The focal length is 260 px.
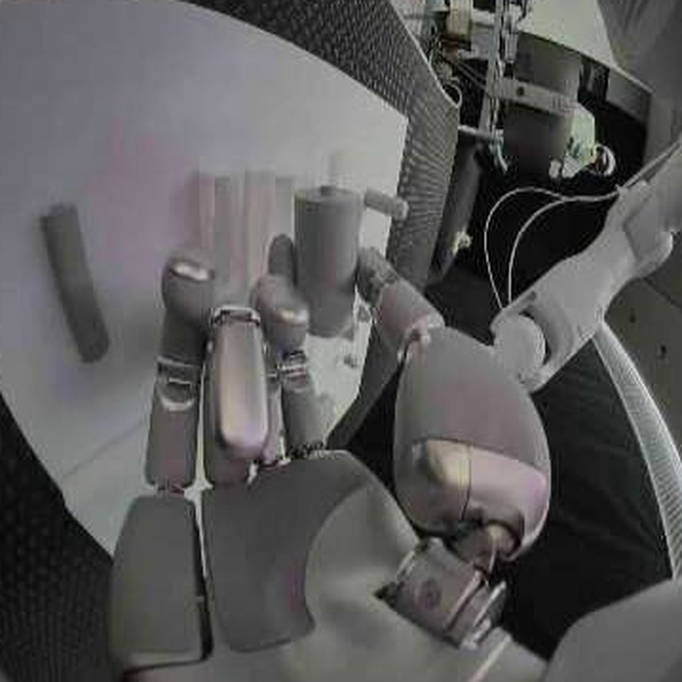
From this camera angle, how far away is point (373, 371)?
52.9 centimetres

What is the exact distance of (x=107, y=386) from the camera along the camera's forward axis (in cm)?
9.4

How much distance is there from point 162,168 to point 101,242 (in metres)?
0.038

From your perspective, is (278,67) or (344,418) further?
(344,418)

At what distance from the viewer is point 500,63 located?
759 mm

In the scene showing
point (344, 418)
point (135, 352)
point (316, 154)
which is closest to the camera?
point (135, 352)

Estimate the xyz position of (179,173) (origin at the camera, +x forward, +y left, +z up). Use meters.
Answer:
(0.092, 0.075, 0.061)

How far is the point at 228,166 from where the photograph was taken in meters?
0.112

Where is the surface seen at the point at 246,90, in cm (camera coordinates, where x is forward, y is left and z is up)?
(10.0, 4.9, 10.4)

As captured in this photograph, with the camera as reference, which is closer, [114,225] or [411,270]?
[114,225]

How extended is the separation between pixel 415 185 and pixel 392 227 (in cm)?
9.2

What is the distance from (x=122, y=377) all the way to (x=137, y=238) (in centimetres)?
5.7

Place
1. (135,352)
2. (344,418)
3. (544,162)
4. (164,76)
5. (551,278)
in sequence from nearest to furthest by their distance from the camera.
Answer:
(164,76), (135,352), (551,278), (344,418), (544,162)

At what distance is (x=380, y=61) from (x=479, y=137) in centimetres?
107.9

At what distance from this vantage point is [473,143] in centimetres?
105.4

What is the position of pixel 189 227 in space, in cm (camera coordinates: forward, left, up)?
(10.7, 7.6, 4.4)

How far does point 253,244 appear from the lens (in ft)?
0.443

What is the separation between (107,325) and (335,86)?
0.192m

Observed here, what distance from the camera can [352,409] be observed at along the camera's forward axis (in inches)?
19.24

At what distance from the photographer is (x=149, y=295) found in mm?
101

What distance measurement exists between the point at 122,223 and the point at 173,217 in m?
0.025

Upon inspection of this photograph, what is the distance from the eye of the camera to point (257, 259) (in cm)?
14.2
